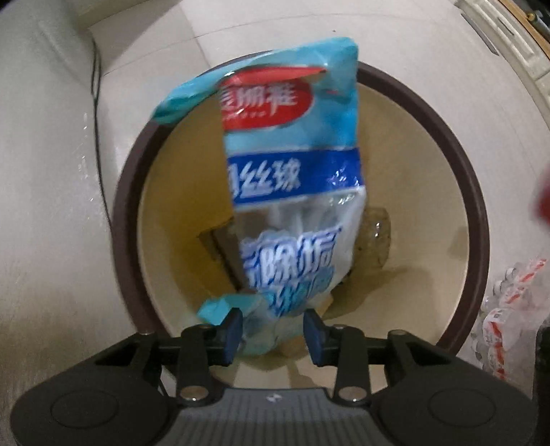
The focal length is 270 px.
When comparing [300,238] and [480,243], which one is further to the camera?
[480,243]

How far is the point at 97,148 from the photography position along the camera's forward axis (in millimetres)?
365

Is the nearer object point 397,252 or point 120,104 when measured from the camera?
point 397,252

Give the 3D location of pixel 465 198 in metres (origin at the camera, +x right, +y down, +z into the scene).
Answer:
(0.148, -0.024, 0.171)

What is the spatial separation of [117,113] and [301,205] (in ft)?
1.504

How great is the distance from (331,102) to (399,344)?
0.379ft

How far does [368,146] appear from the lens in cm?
22.7

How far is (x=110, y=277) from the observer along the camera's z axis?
0.286 m

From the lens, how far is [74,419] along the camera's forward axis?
0.035 m

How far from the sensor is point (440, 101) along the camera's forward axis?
0.495 metres

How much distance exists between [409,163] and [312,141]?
0.423 feet

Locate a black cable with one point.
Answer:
[95,98]

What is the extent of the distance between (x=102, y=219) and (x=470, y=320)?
0.421 m

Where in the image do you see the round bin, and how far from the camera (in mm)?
[468, 191], 167 mm

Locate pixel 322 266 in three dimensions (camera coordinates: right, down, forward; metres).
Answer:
(0.024, 0.022, 0.133)

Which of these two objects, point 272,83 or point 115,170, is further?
point 115,170

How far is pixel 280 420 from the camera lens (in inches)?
1.82

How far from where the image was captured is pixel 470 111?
19.92 inches

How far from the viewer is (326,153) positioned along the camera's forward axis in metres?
0.130
